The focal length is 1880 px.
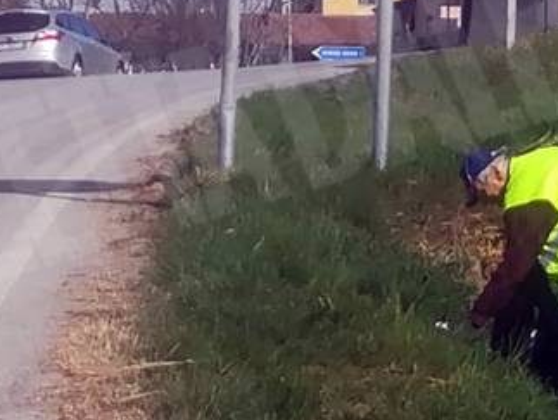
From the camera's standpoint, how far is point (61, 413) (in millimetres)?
7451

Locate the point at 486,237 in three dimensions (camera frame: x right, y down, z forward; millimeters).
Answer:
(1148, 152, 10492)

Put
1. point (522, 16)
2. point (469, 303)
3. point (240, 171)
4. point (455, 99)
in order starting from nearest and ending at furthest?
1. point (469, 303)
2. point (240, 171)
3. point (455, 99)
4. point (522, 16)

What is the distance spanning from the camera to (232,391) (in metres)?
7.18

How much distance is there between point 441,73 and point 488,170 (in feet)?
29.3

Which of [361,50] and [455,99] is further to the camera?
[361,50]

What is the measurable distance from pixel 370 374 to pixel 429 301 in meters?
1.48

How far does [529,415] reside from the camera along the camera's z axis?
7059 mm

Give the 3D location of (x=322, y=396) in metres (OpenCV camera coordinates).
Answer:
(0.16, 0.70, 7.15)

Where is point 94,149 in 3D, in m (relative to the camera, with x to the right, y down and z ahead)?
(-1.60, -0.52, 16.23)

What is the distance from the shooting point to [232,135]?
12834 mm

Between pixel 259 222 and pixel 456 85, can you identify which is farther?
pixel 456 85

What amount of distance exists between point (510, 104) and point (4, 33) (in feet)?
65.7

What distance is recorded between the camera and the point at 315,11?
66648mm

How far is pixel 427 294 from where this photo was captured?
9033mm

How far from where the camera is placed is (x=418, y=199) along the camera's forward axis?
11.1 metres

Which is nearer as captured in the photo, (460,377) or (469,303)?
(460,377)

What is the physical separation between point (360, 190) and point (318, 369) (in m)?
3.68

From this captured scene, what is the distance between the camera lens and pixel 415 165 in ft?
37.7

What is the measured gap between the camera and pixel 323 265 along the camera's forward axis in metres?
9.31

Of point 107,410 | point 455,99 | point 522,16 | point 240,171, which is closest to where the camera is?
point 107,410

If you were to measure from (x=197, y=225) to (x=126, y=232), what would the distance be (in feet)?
3.26

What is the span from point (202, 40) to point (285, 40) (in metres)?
4.57
